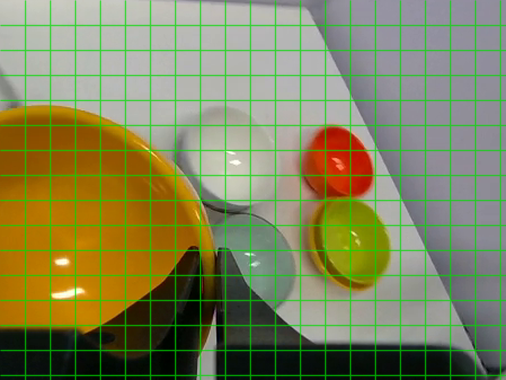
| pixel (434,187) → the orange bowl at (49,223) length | 28 in. |
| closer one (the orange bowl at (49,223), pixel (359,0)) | The orange bowl at (49,223). |
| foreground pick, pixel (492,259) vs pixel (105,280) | Pixel (105,280). |
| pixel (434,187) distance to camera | 30 in. |
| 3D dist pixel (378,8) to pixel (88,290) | 29 in. |
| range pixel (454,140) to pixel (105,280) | 26 in. |
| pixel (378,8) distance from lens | 30 in. |
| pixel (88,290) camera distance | 7 in. |
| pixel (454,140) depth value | 28 in. |
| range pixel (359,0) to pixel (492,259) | 19 in. |
